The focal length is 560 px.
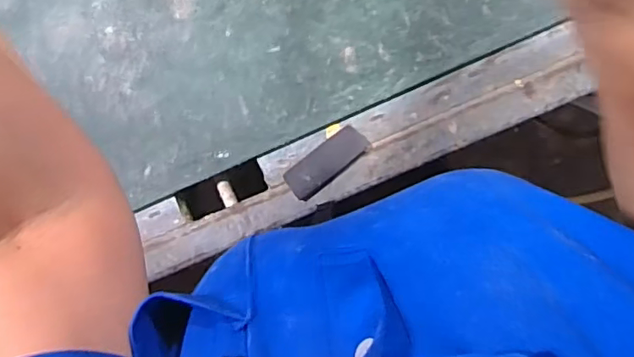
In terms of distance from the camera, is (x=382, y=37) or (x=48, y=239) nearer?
(x=48, y=239)

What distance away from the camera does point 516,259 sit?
0.261 m

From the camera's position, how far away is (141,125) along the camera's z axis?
66.5 centimetres

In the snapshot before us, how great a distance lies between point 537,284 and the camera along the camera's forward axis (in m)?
0.251

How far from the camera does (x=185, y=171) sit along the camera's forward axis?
664mm

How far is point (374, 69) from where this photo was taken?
2.096ft

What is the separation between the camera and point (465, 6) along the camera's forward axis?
0.624 m

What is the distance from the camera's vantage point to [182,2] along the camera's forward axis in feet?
2.141

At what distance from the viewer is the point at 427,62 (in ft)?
2.074

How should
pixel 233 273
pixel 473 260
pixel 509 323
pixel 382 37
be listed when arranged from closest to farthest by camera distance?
pixel 509 323
pixel 473 260
pixel 233 273
pixel 382 37

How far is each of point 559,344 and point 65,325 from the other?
0.209m

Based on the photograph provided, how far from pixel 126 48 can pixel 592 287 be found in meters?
0.583

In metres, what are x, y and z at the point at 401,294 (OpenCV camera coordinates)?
(0.039, 0.053, 0.258)

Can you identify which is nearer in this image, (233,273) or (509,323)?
(509,323)

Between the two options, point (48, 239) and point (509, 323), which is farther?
point (48, 239)

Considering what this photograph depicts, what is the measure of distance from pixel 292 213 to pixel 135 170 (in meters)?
0.192

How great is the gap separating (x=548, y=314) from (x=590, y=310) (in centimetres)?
1.8

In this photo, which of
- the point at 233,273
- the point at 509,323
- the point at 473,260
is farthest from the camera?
the point at 233,273

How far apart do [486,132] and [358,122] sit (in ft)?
0.478

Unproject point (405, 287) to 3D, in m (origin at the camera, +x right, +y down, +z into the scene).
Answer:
(0.041, 0.050, 0.261)

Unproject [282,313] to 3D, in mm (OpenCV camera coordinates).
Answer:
(-16, 62, 261)

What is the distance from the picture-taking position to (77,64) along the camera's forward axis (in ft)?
2.200

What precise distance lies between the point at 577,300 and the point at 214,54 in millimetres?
512
